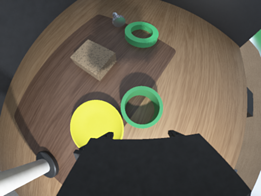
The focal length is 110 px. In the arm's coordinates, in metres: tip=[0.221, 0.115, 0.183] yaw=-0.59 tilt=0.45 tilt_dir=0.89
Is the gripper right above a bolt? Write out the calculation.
Bolt: pixel (118, 20)
Going straight down, the gripper lands at: (134, 128)
Gap right in the picture ≈ -0.051 m
Gap up in the picture ≈ 0.353 m
Picture right, in the arm's axes = (cos(yaw), sin(yaw)) = (cos(-0.59), sin(-0.59)) = (0.831, -0.556)
Picture up, in the arm's axes = (-sin(yaw), cos(yaw)) = (0.556, 0.831)
Move = gap right × picture right + gap up × picture up = -0.051 × (0.831, -0.556) + 0.353 × (0.556, 0.831) = (0.154, 0.322) m
Target = tip + move = (0.221, 0.115) + (0.154, 0.322) = (0.375, 0.437) m
Length of the move = √(0.154² + 0.322²) = 0.357 m
Lined up (within 0.02 m)? 0.357 ≥ 0.02, so no
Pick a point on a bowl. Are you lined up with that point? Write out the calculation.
Bowl: pixel (95, 122)
Going straight down, the gripper lands at: (134, 128)
Gap right in the picture ≈ -0.099 m
Gap up in the picture ≈ 0.015 m
Picture right, in the arm's axes = (cos(yaw), sin(yaw)) = (cos(-0.59), sin(-0.59)) = (0.831, -0.556)
Picture up, in the arm's axes = (-sin(yaw), cos(yaw)) = (0.556, 0.831)
Move = gap right × picture right + gap up × picture up = -0.099 × (0.831, -0.556) + 0.015 × (0.556, 0.831) = (-0.074, 0.068) m
Target = tip + move = (0.221, 0.115) + (-0.074, 0.068) = (0.147, 0.183) m
Length of the move = √((-0.074)² + 0.068²) = 0.100 m
Lined up (within 0.02 m)? 0.100 ≥ 0.02, so no
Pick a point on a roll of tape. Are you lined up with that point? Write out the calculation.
Roll of tape: pixel (149, 95)
Going straight down, the gripper lands at: (134, 128)
Gap right in the picture ≈ 0.035 m
Gap up in the picture ≈ 0.080 m
Picture right, in the arm's axes = (cos(yaw), sin(yaw)) = (cos(-0.59), sin(-0.59)) = (0.831, -0.556)
Picture up, in the arm's axes = (-sin(yaw), cos(yaw)) = (0.556, 0.831)
Move = gap right × picture right + gap up × picture up = 0.035 × (0.831, -0.556) + 0.080 × (0.556, 0.831) = (0.074, 0.047) m
Target = tip + move = (0.221, 0.115) + (0.074, 0.047) = (0.295, 0.162) m
Length of the move = √(0.074² + 0.047²) = 0.088 m
Lined up (within 0.02 m)? 0.088 ≥ 0.02, so no
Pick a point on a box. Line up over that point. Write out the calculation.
Box: pixel (94, 59)
Going straight down, the gripper lands at: (134, 128)
Gap right in the picture ≈ -0.104 m
Gap up in the picture ≈ 0.171 m
Picture right, in the arm's axes = (cos(yaw), sin(yaw)) = (cos(-0.59), sin(-0.59)) = (0.831, -0.556)
Picture up, in the arm's axes = (-sin(yaw), cos(yaw)) = (0.556, 0.831)
Move = gap right × picture right + gap up × picture up = -0.104 × (0.831, -0.556) + 0.171 × (0.556, 0.831) = (0.009, 0.200) m
Target = tip + move = (0.221, 0.115) + (0.009, 0.200) = (0.230, 0.315) m
Length of the move = √(0.009² + 0.200²) = 0.200 m
Lined up already (within 0.02 m)? 0.200 ≥ 0.02, so no
